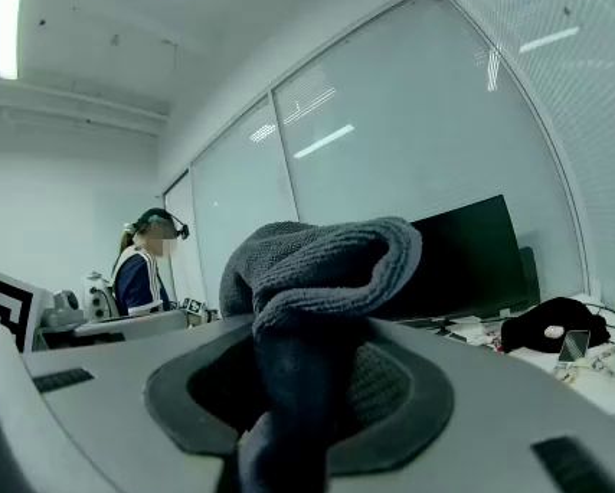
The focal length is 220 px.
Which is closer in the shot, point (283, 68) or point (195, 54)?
point (283, 68)

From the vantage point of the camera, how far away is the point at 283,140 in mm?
1312

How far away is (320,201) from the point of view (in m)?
1.199

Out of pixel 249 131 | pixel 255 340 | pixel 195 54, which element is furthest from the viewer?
pixel 195 54

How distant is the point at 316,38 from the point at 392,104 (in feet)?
2.586

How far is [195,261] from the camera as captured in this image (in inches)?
84.02

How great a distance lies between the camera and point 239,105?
60.27 inches

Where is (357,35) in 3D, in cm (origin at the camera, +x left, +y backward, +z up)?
(-32.0, -90.8, 123.3)

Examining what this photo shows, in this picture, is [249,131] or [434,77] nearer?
[434,77]

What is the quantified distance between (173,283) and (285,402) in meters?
3.086

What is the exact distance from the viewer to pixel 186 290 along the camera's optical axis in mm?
2341

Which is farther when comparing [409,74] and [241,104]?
[241,104]

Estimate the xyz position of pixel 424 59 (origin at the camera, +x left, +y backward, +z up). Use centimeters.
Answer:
(-59.5, -75.3, 88.5)

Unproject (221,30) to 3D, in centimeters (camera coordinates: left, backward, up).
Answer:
(98.6, -161.3, 239.3)

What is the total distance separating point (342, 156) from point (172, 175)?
7.737 ft

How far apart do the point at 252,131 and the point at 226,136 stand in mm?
377

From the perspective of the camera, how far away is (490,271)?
2.064ft

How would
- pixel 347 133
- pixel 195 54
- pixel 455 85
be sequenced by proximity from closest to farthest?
pixel 455 85 → pixel 347 133 → pixel 195 54

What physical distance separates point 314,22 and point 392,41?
2.135ft

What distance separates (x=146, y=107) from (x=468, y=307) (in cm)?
416.4

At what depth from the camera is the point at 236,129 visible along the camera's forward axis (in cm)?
159.1

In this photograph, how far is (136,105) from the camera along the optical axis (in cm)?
229.9

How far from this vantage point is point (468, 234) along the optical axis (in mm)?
659
